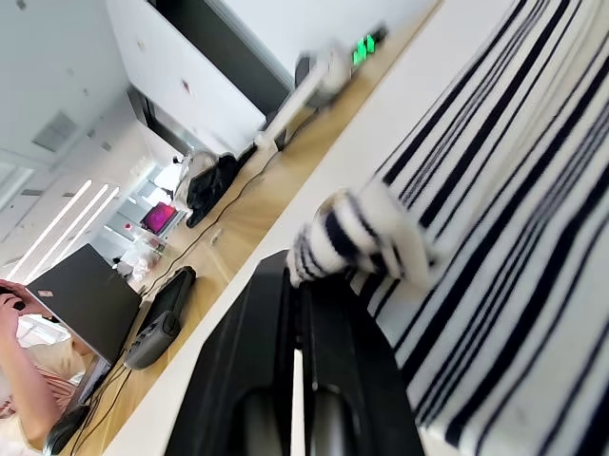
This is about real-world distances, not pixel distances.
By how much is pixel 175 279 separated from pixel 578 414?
592 mm

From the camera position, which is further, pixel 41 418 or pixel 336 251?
pixel 41 418

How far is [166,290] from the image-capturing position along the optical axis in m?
0.558

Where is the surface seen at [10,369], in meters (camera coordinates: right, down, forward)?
(-0.700, 0.300, 0.669)

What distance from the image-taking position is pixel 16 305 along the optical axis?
2.449 ft

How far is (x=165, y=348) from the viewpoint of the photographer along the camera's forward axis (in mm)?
417

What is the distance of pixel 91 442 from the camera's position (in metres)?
0.436

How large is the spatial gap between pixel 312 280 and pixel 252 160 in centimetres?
100.1

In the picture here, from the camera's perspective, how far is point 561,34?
18.0cm

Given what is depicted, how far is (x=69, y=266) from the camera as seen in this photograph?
68.7 cm

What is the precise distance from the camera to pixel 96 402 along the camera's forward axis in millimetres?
555

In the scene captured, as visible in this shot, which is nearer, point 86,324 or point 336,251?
point 336,251

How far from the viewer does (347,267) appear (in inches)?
2.56

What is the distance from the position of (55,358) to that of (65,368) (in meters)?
0.048

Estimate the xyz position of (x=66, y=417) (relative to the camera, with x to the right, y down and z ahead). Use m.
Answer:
(-0.505, 0.369, 0.600)
